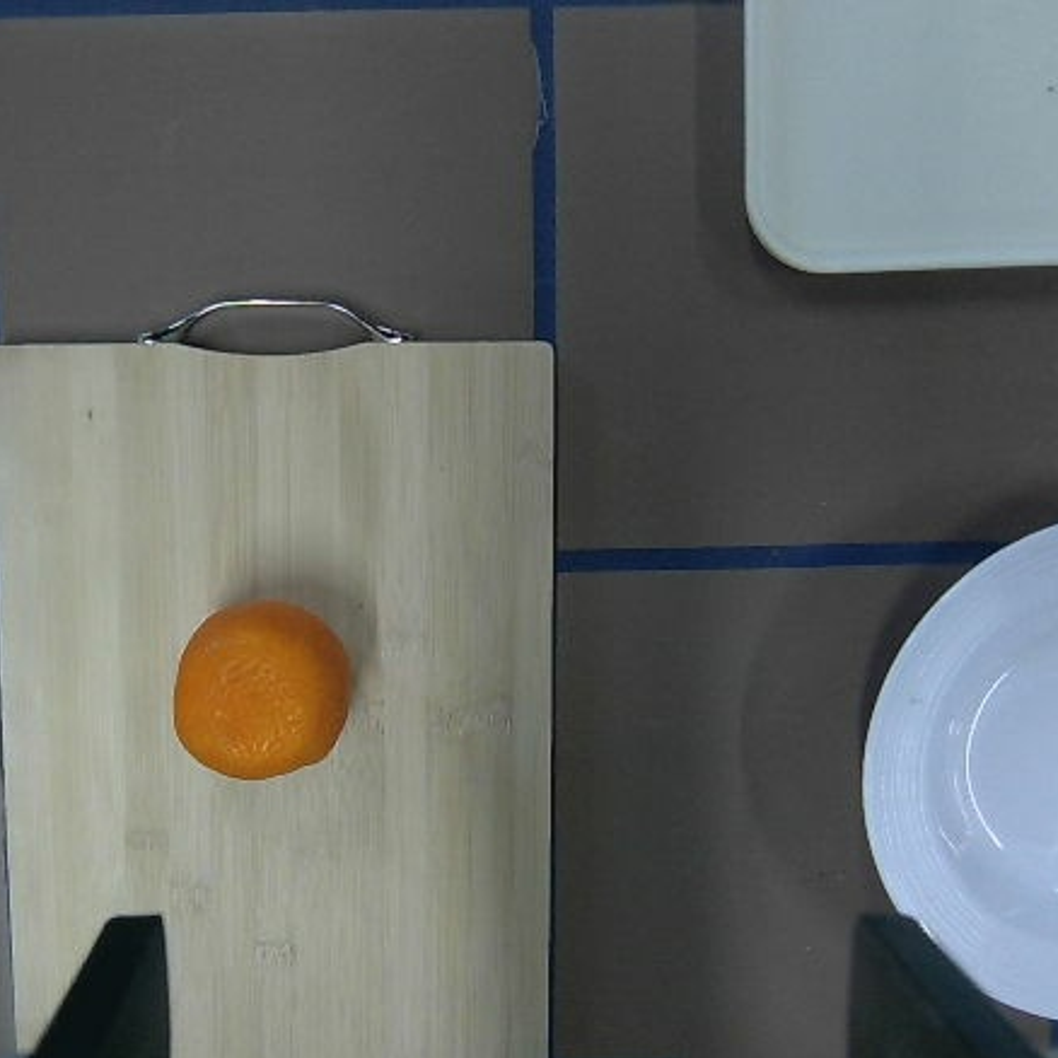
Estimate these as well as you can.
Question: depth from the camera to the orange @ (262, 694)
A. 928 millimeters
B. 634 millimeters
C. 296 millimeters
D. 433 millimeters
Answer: D. 433 millimeters

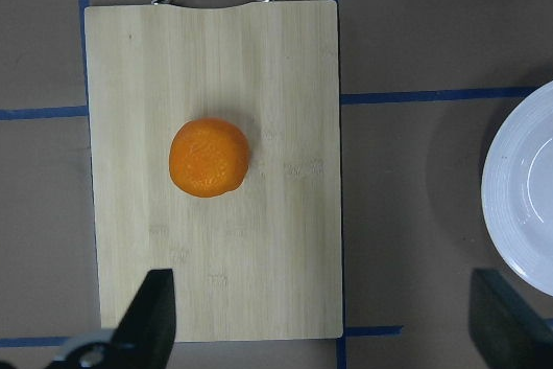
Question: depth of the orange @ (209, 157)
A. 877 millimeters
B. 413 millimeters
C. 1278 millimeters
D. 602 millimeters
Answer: B. 413 millimeters

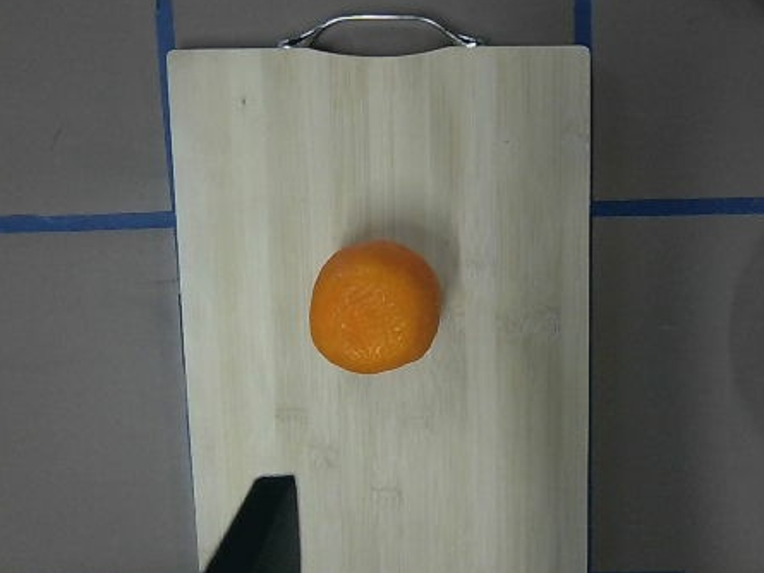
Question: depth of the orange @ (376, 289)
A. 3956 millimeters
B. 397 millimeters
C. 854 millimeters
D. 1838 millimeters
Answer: B. 397 millimeters

